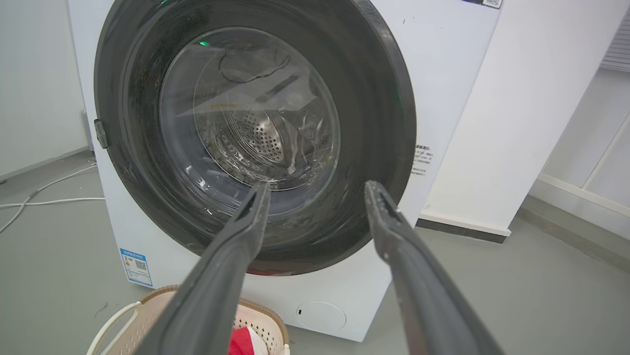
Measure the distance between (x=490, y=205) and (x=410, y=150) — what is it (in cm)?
91.7

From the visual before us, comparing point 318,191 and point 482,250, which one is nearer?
point 318,191

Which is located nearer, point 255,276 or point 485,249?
point 255,276

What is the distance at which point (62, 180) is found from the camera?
103.4 centimetres

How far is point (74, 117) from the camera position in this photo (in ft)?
3.49

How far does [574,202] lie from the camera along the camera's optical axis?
1.12 meters

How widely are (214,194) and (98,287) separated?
19.75 inches

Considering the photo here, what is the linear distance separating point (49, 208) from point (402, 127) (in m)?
1.24

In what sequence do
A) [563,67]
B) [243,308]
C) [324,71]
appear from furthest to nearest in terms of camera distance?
[563,67] → [243,308] → [324,71]

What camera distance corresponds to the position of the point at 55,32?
0.89m

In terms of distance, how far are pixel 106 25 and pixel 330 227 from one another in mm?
439

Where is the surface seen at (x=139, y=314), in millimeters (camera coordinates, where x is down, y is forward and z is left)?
(264, 450, 330)

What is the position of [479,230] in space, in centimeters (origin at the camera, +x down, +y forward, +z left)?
(24.0, 103.7, -71.6)

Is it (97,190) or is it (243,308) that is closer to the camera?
(243,308)

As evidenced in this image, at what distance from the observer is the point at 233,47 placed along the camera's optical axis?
0.35 metres

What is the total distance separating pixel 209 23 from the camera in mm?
322

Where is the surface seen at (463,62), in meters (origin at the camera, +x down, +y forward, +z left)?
(-0.143, 0.306, -0.192)

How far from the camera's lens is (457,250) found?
98.2 centimetres

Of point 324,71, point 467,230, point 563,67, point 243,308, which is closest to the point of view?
point 324,71

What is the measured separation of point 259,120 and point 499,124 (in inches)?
34.25

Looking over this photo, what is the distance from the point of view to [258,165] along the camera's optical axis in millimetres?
468

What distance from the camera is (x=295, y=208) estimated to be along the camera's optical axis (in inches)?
16.87

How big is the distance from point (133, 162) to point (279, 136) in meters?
0.26
